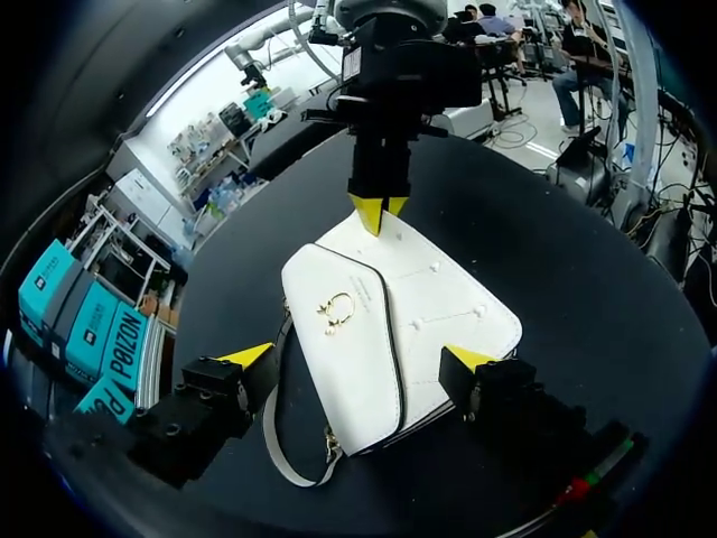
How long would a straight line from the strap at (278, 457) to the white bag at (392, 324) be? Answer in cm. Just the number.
18.3
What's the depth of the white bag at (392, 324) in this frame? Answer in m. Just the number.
0.150
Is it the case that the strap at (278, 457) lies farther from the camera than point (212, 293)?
nope
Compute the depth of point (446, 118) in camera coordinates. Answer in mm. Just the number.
1361
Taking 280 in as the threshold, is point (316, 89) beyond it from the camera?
nope
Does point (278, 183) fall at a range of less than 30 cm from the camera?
nope
